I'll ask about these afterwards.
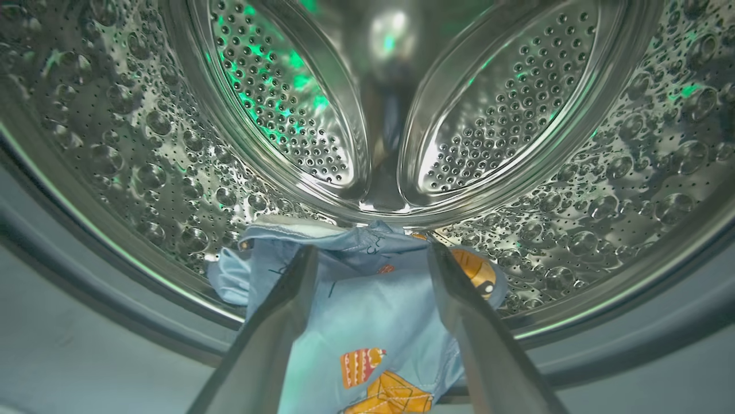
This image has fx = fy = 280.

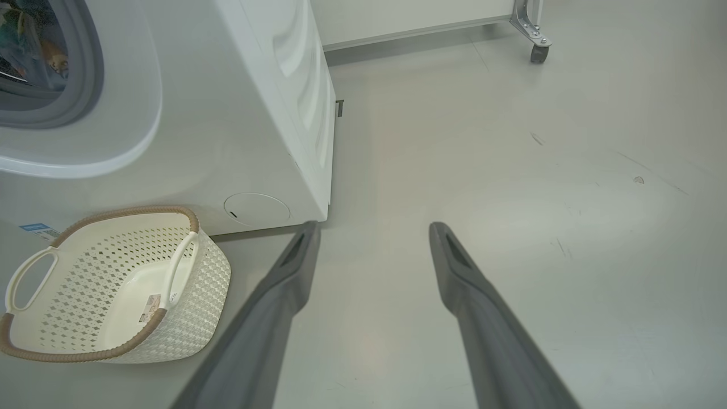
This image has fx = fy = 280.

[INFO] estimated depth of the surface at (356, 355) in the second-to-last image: 115 millimetres
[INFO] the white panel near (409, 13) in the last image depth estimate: 807 millimetres
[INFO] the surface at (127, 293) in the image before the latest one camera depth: 141 millimetres
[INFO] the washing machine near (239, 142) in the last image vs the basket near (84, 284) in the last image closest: the washing machine
